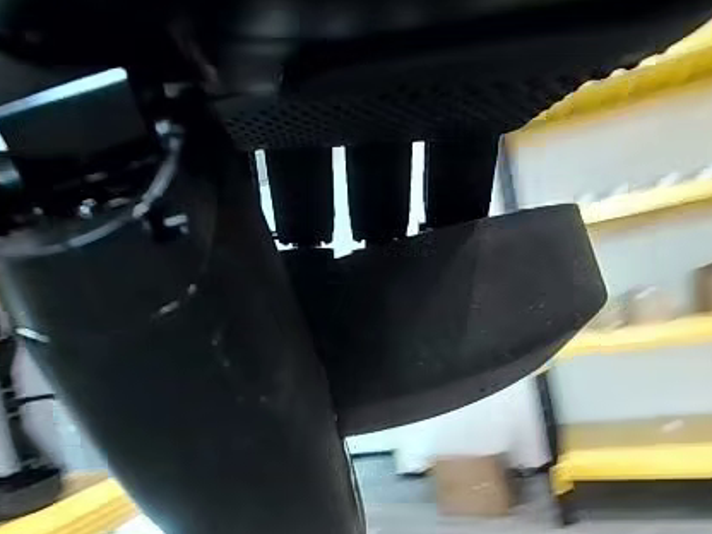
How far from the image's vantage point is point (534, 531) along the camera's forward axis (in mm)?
1467

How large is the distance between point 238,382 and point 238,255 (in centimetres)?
1.5

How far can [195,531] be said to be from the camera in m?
0.070

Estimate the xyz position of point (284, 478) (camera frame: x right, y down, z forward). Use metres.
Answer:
(-0.010, 0.029, 0.068)

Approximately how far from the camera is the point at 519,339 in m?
0.083

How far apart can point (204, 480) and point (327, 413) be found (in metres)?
0.019

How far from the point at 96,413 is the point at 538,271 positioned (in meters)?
0.071

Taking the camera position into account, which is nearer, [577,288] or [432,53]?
[432,53]

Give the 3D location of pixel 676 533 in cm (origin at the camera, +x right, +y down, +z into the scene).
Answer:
(85.5, 71.0, 135.0)

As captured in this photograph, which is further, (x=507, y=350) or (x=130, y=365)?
(x=507, y=350)

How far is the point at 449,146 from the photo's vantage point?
0.101 metres

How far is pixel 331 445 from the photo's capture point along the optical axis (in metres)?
0.072

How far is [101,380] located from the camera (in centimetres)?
5.8

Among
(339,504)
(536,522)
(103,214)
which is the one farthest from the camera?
(536,522)

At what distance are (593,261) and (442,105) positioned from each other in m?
0.045

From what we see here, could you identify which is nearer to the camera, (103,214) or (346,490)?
(103,214)

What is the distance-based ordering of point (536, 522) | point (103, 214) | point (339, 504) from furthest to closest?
point (536, 522) > point (339, 504) > point (103, 214)

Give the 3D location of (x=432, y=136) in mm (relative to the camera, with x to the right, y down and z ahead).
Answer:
(11, -19, 78)

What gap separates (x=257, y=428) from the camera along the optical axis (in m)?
0.064

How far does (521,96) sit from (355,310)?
37mm

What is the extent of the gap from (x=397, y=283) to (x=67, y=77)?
0.174 ft

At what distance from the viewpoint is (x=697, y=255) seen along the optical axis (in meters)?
1.667

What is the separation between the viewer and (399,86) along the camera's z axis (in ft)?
0.208
